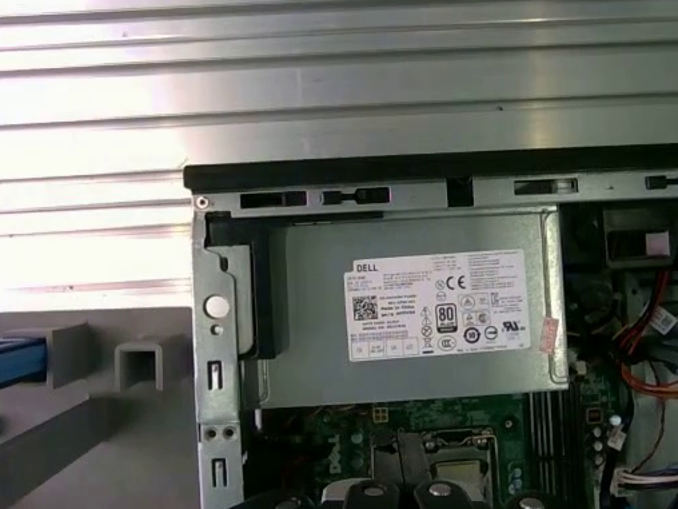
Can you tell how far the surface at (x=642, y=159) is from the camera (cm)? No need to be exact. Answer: Looks like 21 cm.
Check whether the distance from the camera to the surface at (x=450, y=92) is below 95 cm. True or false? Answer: True.
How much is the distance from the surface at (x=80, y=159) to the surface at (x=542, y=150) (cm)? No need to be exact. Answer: My estimate is 32 cm.
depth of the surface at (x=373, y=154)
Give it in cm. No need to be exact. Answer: Approximately 38 cm.
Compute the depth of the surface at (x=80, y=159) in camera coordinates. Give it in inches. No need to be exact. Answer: 15 in.
